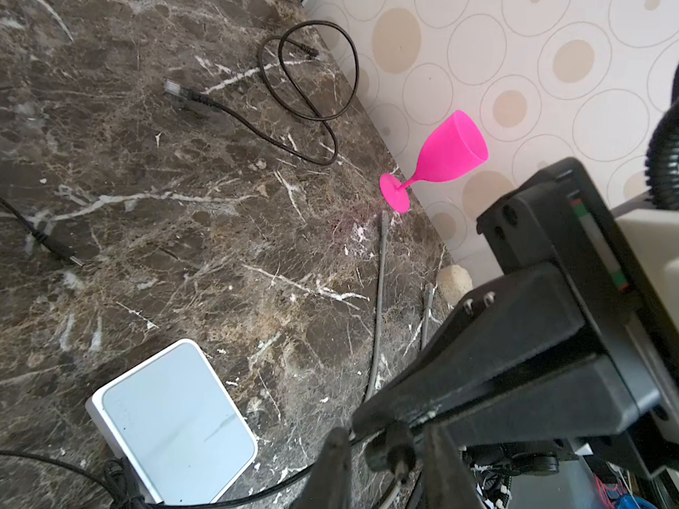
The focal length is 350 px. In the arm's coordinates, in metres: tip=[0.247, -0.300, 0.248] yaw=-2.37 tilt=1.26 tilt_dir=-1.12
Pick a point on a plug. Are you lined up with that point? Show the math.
Plug: pixel (391, 452)
Spot straight below the gripper: (132, 501)
Offset right in the picture ≈ 0.013 m
Offset up in the picture ≈ 0.002 m
Picture right, in the arm's axes = (cos(yaw), sin(yaw)) = (cos(-2.37), sin(-2.37)) = (-0.717, -0.697)
Picture up, in the arm's axes = (-sin(yaw), cos(yaw)) = (0.697, -0.717)
Move = offset right × picture right + offset up × picture up = 0.013 × (-0.717, -0.697) + 0.002 × (0.697, -0.717) = (-0.008, -0.010) m
Goal = tip + move = (0.247, -0.300) + (-0.008, -0.010) = (0.239, -0.310) m
Distance to move = √((-0.008)² + (-0.010)²) = 0.013 m
Lined up (within 0.02 m)? 0.013 < 0.02, so yes
